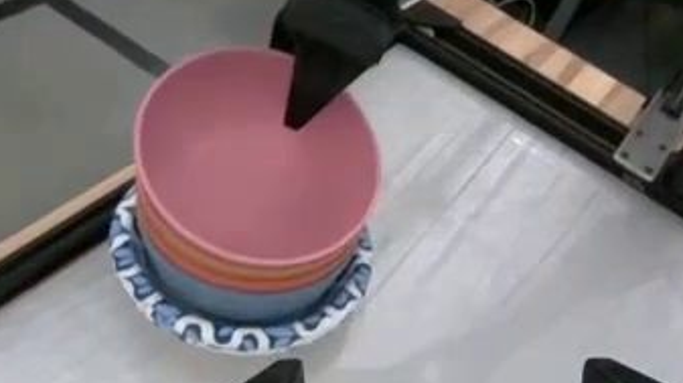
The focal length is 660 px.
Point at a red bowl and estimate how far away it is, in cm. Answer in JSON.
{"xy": [258, 189], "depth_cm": 46.0}
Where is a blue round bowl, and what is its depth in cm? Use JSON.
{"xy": [240, 304], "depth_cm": 42.7}
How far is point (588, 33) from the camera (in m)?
2.422
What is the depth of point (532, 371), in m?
0.544
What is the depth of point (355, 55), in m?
0.401
